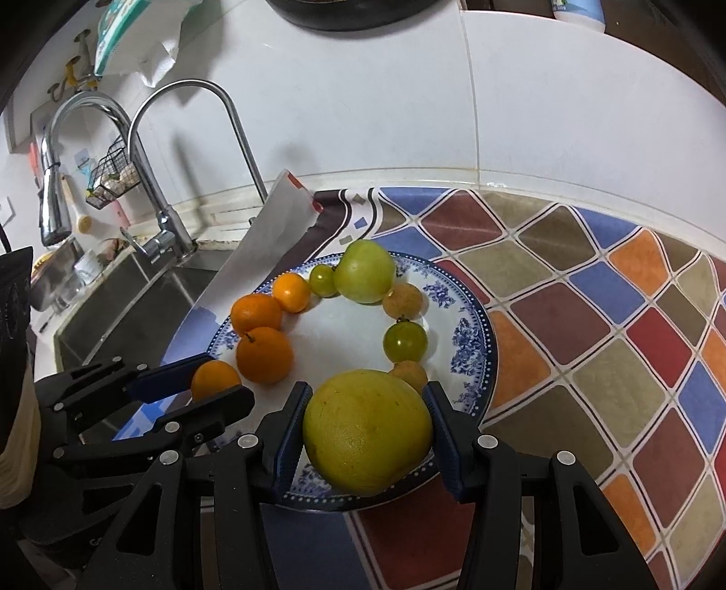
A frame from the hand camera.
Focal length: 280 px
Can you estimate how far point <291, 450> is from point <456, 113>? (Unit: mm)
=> 308 millimetres
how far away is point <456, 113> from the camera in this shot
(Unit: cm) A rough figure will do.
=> 22 centimetres
